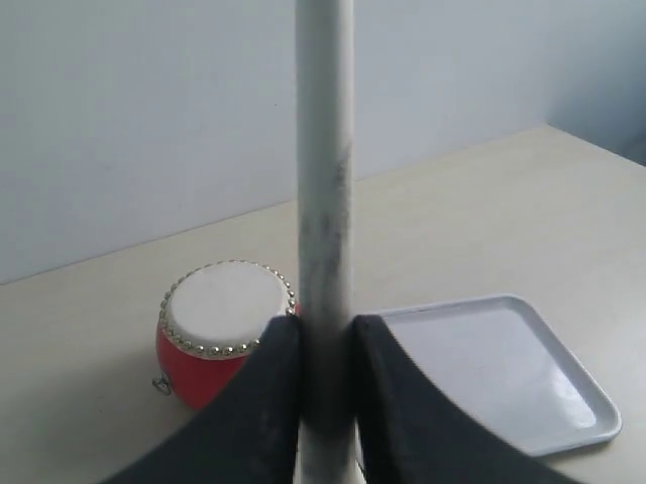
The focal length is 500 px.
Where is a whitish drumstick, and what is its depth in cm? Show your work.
Pixel: (324, 151)
Opposite edges: (298, 242), (350, 241)
Span in pixels = sqrt((350 - 298)^2 + (242 - 241)^2) = 52 px
Actual span: about 1.1 cm
Distance = focal length * actual span / span in pixels = 500 * 1.1 / 52 = 10.6 cm
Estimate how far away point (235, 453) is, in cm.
6.5
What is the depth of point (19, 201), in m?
0.577
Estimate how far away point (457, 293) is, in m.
0.616
